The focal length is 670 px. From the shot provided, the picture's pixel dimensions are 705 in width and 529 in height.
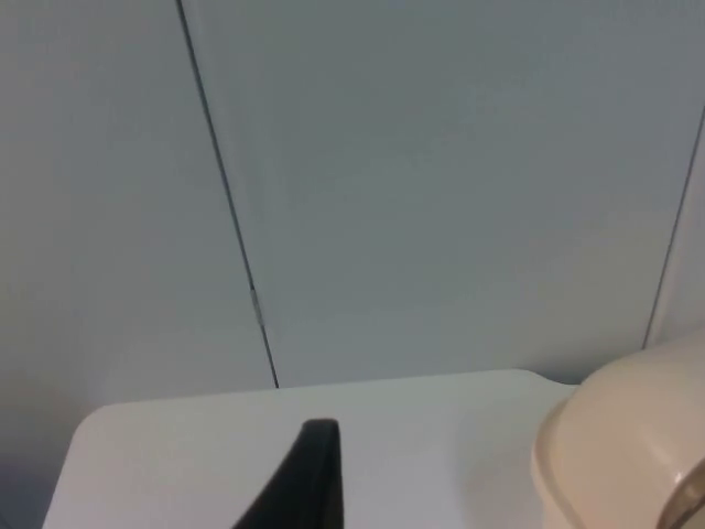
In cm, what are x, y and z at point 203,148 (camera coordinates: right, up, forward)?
(-12.4, 10.3, 54.6)

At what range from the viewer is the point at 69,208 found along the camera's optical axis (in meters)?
0.578

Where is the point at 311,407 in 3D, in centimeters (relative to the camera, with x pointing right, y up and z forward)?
(-4.9, -14.0, 72.1)

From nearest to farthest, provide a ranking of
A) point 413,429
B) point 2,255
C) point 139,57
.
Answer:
point 139,57 < point 2,255 < point 413,429

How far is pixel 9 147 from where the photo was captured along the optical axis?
538 millimetres

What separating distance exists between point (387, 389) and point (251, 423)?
0.487 feet

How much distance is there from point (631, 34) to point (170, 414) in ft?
1.856

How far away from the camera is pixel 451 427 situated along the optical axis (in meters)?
0.686

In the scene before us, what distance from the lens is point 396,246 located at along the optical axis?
24.47 inches

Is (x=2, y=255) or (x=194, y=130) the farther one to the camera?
(x=2, y=255)

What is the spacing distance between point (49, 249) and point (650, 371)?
19.59 inches

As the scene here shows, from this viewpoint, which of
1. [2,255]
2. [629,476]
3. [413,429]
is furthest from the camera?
[413,429]

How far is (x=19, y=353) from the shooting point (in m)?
0.686

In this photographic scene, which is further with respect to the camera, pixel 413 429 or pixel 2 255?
pixel 413 429

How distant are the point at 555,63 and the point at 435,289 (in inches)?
9.32

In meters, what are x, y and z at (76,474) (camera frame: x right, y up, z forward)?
(-0.278, -0.197, 0.677)

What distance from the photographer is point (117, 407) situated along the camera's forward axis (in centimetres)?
74.2

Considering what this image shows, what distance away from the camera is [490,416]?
0.693 metres

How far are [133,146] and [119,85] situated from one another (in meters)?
0.051

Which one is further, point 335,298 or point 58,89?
point 335,298

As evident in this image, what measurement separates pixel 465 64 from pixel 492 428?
36.0 cm

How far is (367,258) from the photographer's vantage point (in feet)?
2.065

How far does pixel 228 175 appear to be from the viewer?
0.565m
